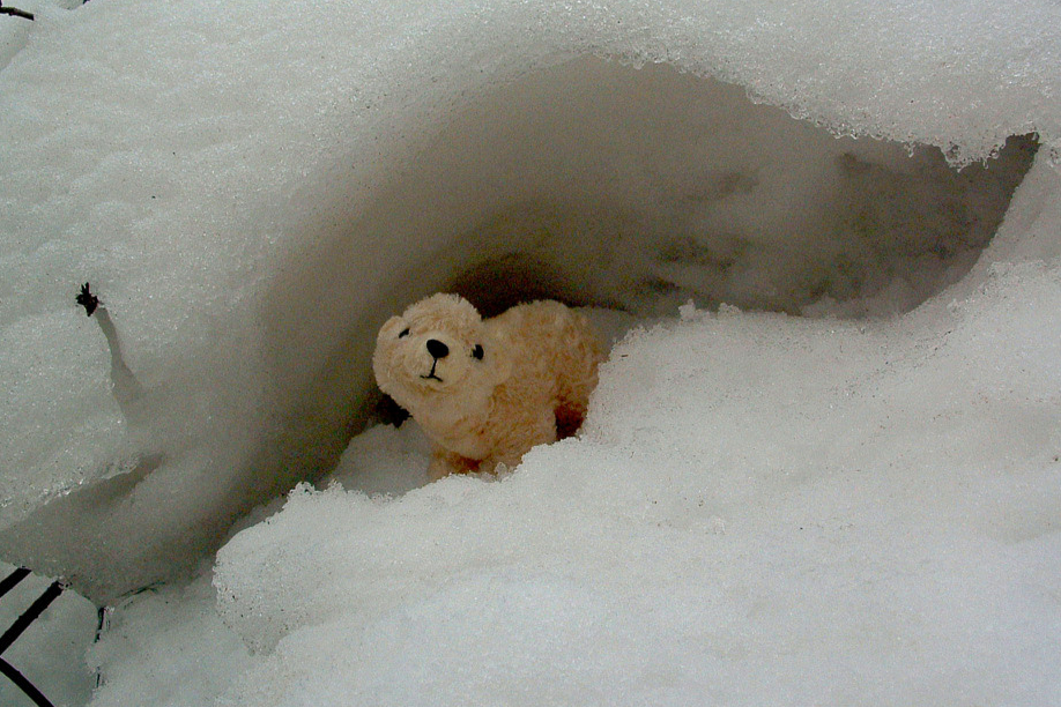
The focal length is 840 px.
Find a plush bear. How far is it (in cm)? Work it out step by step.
Pixel: (489, 379)
Edges: (375, 374), (598, 379)
Size in the image = √((598 − 375)² + (379 − 374)²) = 223 px
Actual size ≈ 16.0 cm
Distance from the camera = focal length × actual size / size in the image = 840 × 16.0 / 223 = 60.3 cm
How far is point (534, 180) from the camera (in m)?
0.68
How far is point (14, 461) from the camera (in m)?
0.46
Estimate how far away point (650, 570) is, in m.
0.39
